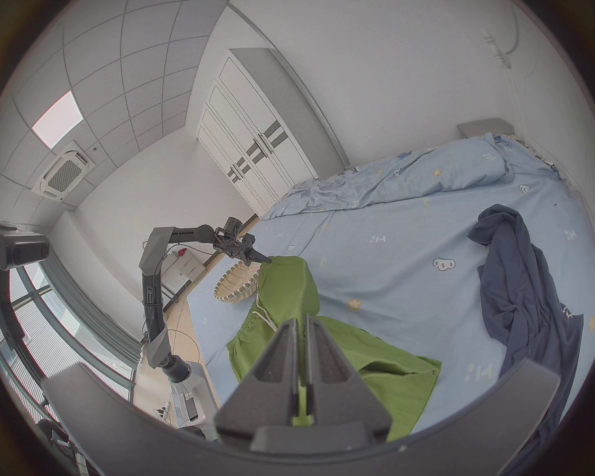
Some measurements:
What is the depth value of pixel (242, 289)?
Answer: 56.0 cm.
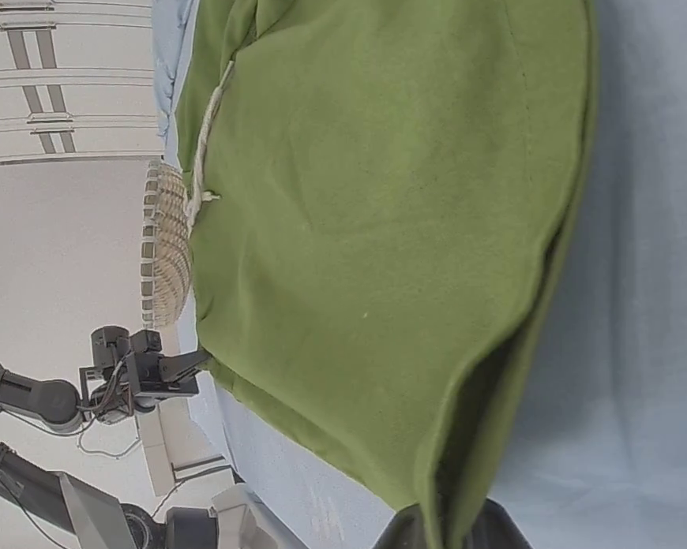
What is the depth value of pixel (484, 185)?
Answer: 9.0 cm.
